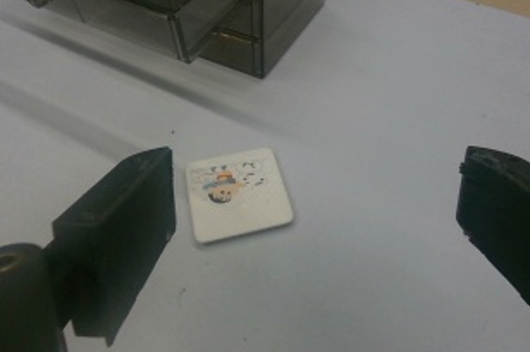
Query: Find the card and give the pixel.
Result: (240, 194)
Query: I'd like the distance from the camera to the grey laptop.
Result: No grey laptop in this image.
